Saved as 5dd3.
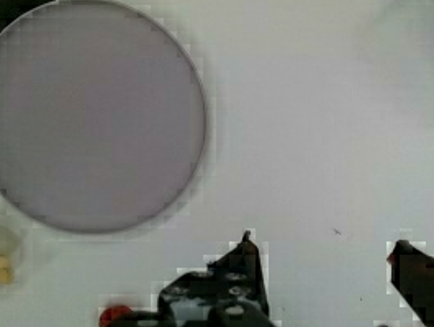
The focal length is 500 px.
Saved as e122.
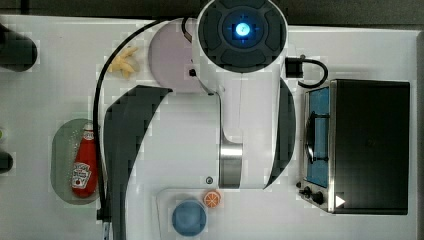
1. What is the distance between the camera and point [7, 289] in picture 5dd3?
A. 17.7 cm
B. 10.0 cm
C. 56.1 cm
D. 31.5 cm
C
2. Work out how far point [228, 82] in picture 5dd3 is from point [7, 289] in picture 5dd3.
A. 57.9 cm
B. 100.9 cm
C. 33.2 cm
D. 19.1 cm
C
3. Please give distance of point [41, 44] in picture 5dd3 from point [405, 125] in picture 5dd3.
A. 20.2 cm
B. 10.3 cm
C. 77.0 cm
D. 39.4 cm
D
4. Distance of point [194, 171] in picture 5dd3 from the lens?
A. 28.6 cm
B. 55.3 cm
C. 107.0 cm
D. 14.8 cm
B
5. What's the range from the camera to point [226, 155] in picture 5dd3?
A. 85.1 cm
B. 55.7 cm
B
